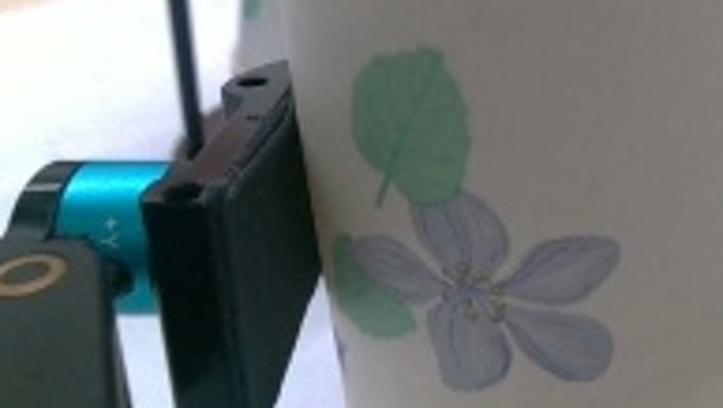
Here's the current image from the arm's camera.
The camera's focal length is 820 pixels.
How far is the upright flowered paper cup at (597, 147) from where the picture was taken, in cm? Roughly is fine. Format: JSON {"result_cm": 6}
How far is point (571, 69) from where the picture was taken, in cm? Roughly is fine. Format: JSON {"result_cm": 6}
How far is point (631, 320) from where the picture was taken, in cm? Roughly is fine. Format: JSON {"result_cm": 7}
How far is point (237, 211) from where the picture was taken, in cm? Roughly is fine. Format: JSON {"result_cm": 8}
How far is point (136, 383) from where the picture was taken, in cm? Roughly is fine. Format: JSON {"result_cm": 23}
